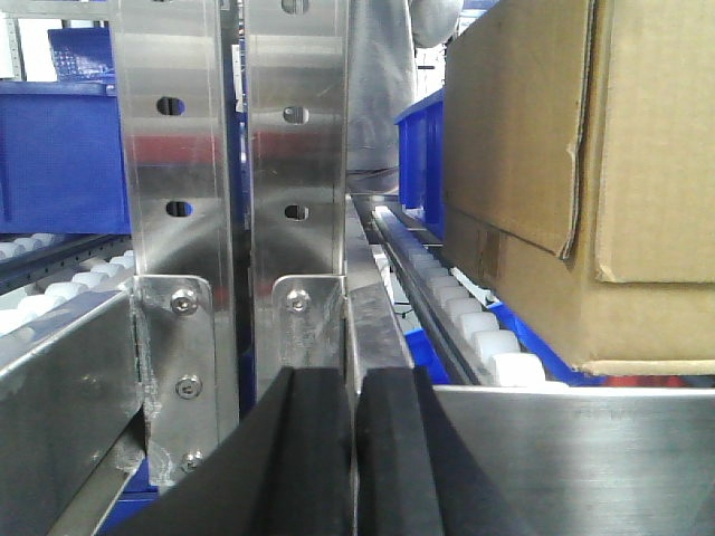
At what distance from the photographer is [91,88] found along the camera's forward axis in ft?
1.995

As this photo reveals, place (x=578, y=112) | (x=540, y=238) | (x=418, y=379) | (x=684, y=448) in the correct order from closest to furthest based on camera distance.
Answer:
(x=418, y=379) < (x=684, y=448) < (x=578, y=112) < (x=540, y=238)

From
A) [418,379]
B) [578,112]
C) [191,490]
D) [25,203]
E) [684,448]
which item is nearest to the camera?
[191,490]

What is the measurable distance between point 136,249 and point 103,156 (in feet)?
1.359

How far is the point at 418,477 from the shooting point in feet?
0.245

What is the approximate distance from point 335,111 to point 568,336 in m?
0.157

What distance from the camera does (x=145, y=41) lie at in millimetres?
257

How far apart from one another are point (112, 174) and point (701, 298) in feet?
1.972

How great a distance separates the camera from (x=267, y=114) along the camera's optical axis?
0.880 ft

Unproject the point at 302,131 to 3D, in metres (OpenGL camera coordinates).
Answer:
(-0.021, 0.056, -0.272)

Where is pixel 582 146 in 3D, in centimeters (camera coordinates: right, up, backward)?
(10.7, 4.4, -25.0)

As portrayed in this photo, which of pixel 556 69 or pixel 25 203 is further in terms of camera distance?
pixel 25 203

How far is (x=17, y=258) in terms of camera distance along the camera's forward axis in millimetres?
609

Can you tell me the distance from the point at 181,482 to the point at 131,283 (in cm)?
22.6

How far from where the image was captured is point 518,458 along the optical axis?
0.588 feet

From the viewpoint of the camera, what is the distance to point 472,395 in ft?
0.563

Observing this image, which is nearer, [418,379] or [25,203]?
[418,379]

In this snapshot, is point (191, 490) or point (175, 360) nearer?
point (191, 490)

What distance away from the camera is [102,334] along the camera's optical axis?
0.260m

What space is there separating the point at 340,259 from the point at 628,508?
0.549 feet

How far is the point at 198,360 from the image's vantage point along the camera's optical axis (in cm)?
29.9

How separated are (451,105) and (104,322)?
0.367m

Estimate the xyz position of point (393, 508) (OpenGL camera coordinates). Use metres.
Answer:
(0.006, -0.033, -0.069)
